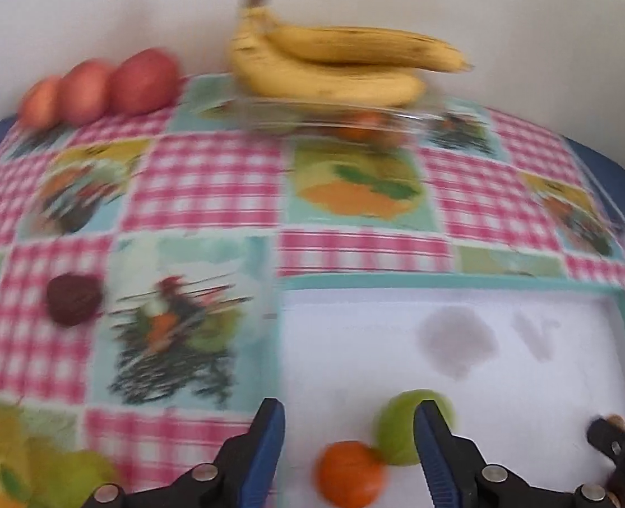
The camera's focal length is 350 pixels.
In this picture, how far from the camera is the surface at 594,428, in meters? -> 0.141 meters, roughly.
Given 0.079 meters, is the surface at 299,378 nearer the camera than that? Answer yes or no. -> No.
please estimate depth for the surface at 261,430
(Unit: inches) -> The camera is 3.4 inches from the surface at 261,430.
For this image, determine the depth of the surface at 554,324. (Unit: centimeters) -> Looks like 21.7 centimeters.
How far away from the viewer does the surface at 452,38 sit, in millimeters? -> Depth: 337 millimeters.
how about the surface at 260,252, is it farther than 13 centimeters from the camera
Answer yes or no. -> Yes.
